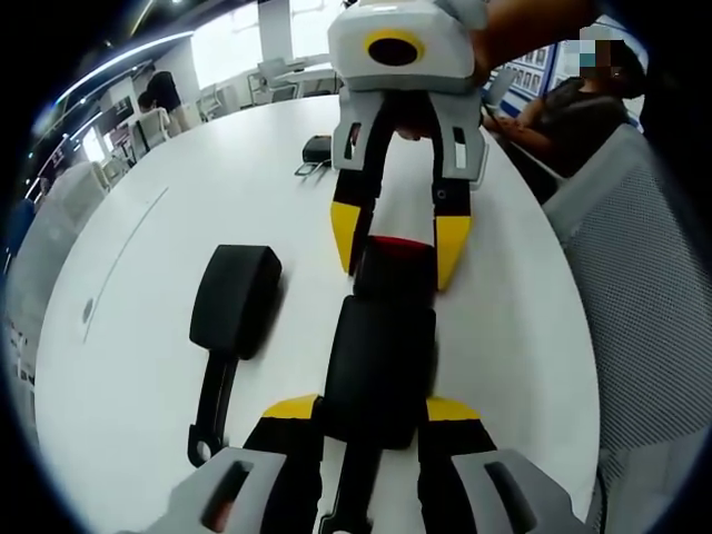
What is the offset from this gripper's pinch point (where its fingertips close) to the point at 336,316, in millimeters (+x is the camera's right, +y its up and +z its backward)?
(-23, 38, -31)

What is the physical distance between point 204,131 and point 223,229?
530mm

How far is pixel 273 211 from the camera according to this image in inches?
7.96

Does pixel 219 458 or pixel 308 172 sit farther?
pixel 308 172

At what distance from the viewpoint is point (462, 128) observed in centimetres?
10.8

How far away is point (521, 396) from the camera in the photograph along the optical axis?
0.372 feet

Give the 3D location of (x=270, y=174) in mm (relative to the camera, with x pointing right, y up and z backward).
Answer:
(-114, 130, -241)

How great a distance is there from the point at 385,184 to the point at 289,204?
0.314 ft

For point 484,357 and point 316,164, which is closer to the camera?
point 484,357

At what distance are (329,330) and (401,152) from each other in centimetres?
23.5

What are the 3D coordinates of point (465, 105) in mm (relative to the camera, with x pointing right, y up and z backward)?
(58, 105, -100)

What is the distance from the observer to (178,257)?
0.178 meters

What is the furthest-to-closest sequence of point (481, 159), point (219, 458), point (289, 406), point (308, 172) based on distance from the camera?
point (308, 172) → point (481, 159) → point (289, 406) → point (219, 458)

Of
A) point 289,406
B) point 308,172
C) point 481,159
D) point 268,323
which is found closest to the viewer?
point 289,406

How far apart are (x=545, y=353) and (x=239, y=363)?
0.682ft

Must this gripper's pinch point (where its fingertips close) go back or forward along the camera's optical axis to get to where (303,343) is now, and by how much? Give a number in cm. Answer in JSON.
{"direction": "forward", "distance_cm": 2.1}

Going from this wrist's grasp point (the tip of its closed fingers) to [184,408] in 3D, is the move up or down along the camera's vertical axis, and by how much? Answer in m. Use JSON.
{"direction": "down", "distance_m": 0.027}

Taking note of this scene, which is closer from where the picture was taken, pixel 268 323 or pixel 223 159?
pixel 268 323

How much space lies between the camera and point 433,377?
12.5 cm

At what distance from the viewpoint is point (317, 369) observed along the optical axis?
128mm

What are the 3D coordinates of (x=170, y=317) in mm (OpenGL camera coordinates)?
(-163, -28, -144)

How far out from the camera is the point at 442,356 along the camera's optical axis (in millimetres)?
131

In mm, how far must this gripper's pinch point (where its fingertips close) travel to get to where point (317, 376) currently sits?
34

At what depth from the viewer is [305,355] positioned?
0.436 ft

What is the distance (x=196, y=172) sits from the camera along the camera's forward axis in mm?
274

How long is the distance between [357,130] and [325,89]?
2.569m

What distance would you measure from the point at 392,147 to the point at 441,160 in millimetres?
181
